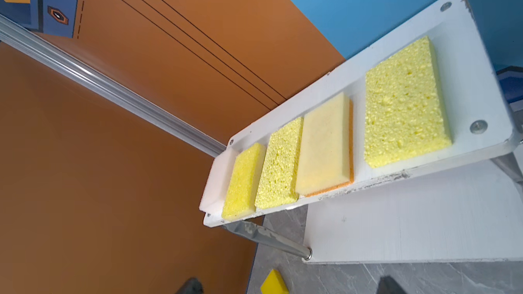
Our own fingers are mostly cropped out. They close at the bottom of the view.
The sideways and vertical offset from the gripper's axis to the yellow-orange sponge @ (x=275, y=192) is 0.015 metres left and 0.130 metres down.
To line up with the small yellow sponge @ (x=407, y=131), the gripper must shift right.
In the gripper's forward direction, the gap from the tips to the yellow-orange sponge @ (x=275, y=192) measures 0.224 metres.
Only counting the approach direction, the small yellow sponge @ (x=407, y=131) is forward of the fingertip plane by 0.154 metres.
